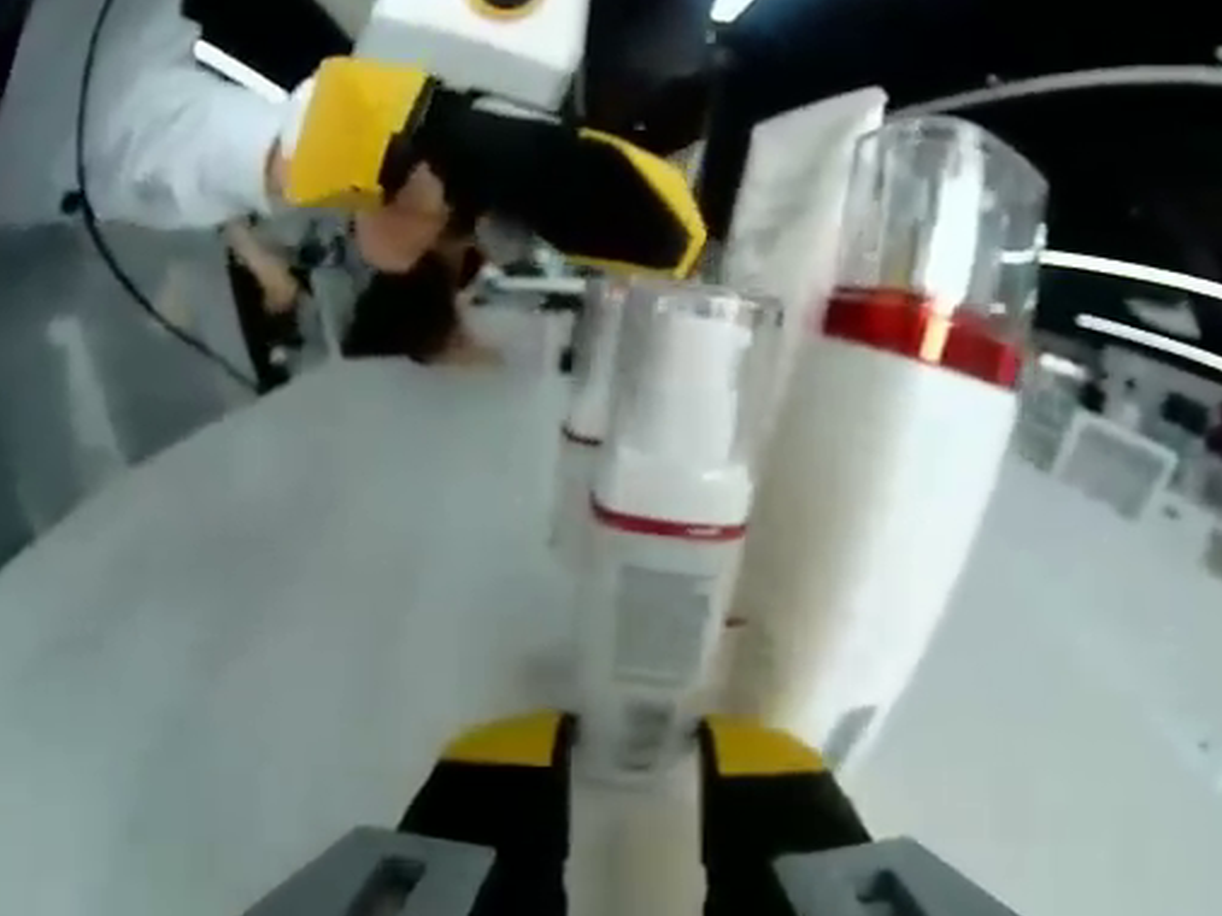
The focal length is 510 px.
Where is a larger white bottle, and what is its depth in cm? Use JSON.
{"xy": [895, 415], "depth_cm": 8.2}
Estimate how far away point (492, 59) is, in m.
0.120
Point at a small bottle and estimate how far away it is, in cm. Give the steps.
Location: (676, 480)
Opposite edges: (595, 522), (740, 546)
Size in pixels = √((740 − 595)² + (546 − 522)²) = 147 px
Actual size ≈ 2.4 cm
Depth = focal length × actual size / size in pixels = 510 × 2.4 / 147 = 8.3 cm
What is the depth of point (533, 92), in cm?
13.7
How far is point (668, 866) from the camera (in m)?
0.097
